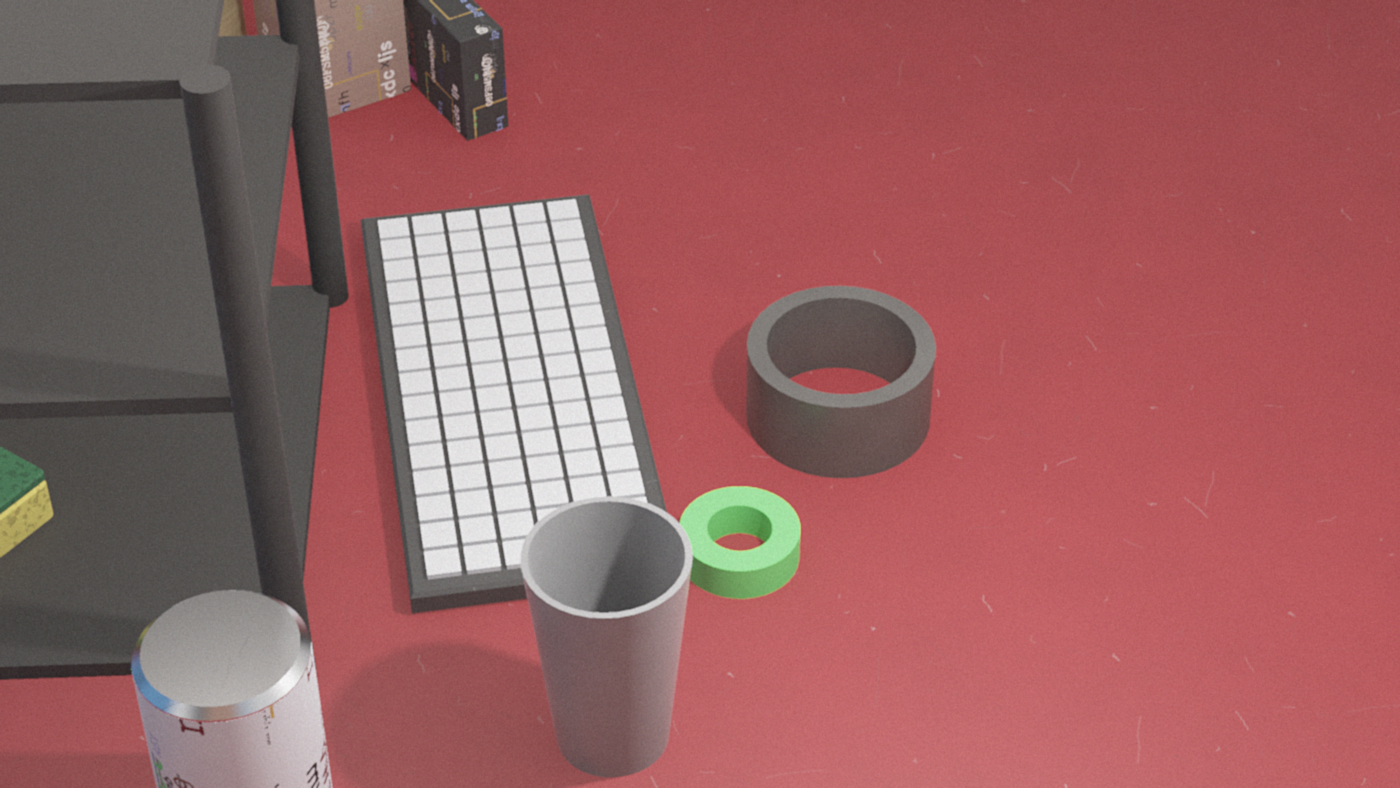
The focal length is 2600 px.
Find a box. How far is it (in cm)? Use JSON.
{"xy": [458, 63], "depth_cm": 150.1}
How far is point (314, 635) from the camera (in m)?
1.233
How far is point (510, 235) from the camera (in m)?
1.438
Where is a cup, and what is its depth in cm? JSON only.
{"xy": [614, 652], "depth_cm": 110.1}
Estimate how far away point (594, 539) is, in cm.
114.8
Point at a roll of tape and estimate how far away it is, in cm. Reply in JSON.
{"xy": [744, 518], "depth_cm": 127.8}
